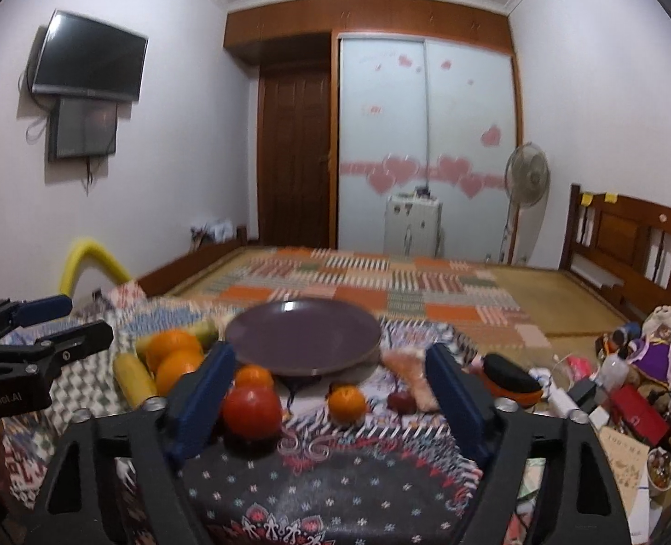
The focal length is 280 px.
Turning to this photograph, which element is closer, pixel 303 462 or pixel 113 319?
pixel 303 462

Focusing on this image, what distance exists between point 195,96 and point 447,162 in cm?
203.1

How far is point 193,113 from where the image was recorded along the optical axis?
68.47 inches

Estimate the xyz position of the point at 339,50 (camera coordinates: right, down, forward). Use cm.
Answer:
(5.0, -181.6, 180.7)

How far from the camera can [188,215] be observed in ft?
6.269

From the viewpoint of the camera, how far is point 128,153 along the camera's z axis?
1.201 m

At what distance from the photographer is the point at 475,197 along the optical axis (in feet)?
6.615

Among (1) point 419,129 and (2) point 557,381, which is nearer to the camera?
(2) point 557,381

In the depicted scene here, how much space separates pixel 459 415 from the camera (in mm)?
74

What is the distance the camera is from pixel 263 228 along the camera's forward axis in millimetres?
3046

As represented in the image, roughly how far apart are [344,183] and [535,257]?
1.589 m

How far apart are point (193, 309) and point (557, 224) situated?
196.9 centimetres

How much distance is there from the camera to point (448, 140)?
1.925 m

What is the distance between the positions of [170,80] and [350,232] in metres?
1.841

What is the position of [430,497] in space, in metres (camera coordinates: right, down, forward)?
(0.069, 0.161, 0.148)

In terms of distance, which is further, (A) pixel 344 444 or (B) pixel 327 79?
(B) pixel 327 79

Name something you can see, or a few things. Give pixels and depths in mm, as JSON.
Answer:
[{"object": "patchwork cloth", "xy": [336, 489], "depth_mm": 160}, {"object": "bed", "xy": [382, 277], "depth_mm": 1145}]

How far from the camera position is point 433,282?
3.628 ft
